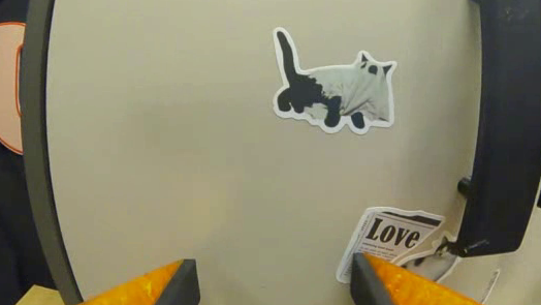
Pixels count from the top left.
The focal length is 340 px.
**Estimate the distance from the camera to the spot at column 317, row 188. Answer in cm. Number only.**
16

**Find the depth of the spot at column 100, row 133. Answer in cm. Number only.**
15

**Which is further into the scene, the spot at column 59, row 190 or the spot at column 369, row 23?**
spot at column 59, row 190

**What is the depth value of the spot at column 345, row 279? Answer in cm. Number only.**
17

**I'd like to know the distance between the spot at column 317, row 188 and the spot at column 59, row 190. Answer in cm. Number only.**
14

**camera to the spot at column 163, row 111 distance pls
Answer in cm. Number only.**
15

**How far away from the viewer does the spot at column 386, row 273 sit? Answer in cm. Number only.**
13

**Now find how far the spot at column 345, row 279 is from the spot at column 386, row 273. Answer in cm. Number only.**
4

